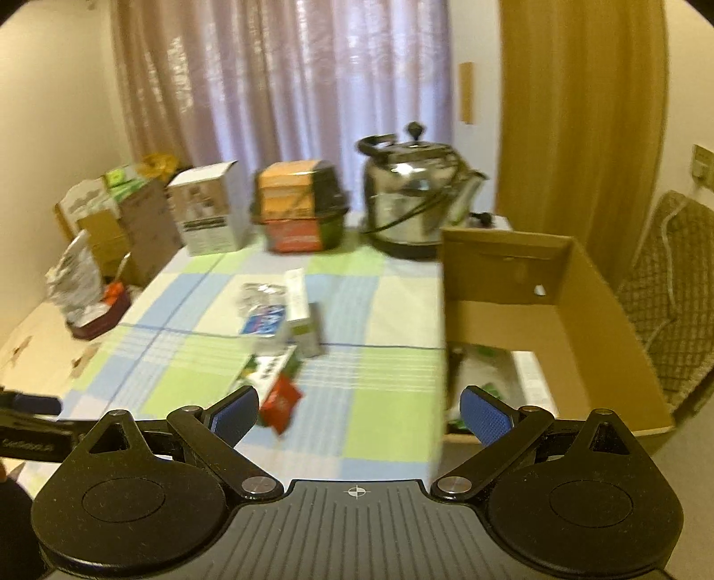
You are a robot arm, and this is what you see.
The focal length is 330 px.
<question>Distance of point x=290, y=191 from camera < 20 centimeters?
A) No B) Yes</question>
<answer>A</answer>
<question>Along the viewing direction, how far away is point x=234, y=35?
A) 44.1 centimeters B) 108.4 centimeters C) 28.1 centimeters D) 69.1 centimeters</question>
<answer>B</answer>
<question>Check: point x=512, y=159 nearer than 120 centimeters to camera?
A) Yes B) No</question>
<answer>A</answer>
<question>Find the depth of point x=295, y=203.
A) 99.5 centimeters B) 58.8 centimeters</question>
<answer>B</answer>
